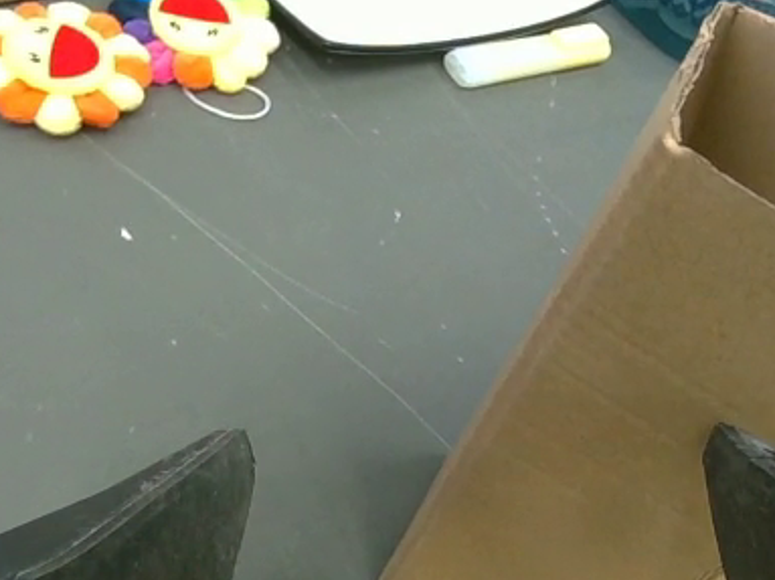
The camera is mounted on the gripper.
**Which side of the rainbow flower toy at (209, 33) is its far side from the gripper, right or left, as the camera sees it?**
left

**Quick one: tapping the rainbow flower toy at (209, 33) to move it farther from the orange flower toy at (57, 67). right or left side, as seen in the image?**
left

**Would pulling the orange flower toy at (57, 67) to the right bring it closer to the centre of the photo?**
yes

